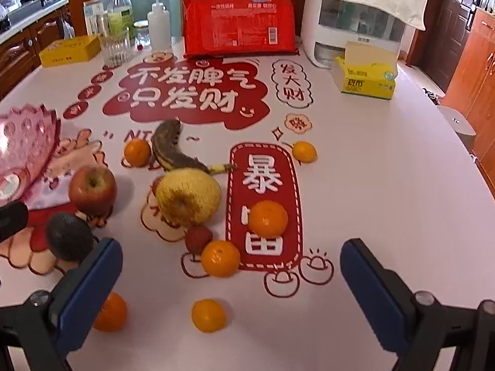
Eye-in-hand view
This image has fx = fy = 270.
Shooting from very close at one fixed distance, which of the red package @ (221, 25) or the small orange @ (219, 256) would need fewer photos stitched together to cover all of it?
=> the small orange
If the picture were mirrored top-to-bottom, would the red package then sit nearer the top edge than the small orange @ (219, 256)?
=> no
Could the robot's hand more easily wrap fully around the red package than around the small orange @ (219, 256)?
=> no
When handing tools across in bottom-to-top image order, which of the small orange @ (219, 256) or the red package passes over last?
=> the red package
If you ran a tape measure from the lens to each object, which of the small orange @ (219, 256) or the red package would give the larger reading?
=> the red package
